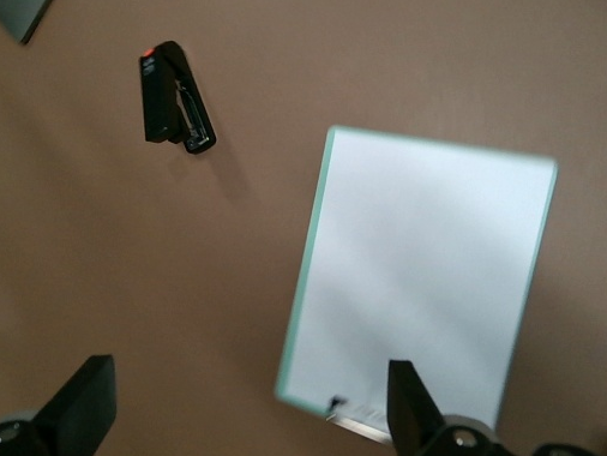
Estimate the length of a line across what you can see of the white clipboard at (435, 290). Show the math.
True size ≈ 22.1 cm
Endpoints: (302, 263), (523, 308)
Size in the image = sqrt((523 - 302)^2 + (308 - 263)^2) = 226 px
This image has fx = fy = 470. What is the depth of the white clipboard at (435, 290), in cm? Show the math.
Depth = focal length * true size / size in the image = 470 * 22.1 / 226 = 46.0 cm
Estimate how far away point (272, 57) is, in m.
0.527
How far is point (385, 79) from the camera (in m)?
0.479
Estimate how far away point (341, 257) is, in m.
0.495
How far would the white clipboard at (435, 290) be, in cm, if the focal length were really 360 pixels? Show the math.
Depth = focal length * true size / size in the image = 360 * 22.1 / 226 = 35.2 cm
